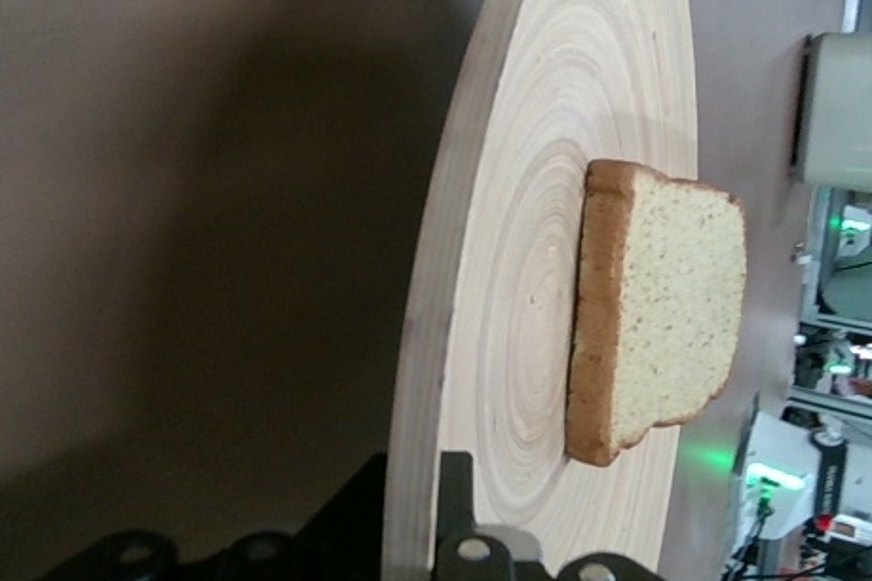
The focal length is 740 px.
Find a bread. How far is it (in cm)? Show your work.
Location: (662, 314)
Edges: (647, 432), (670, 177)
Size in pixels = √((670 - 647)² + (432 - 177)²) = 256 px
Physical size ≈ 10.7 cm
Depth = focal length × physical size / size in pixels = 740 × 10.7 / 256 = 30.9 cm
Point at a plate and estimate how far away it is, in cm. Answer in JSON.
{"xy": [576, 37], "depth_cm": 23.0}
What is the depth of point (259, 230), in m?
0.20
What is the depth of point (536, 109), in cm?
21.6
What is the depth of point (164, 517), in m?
0.18
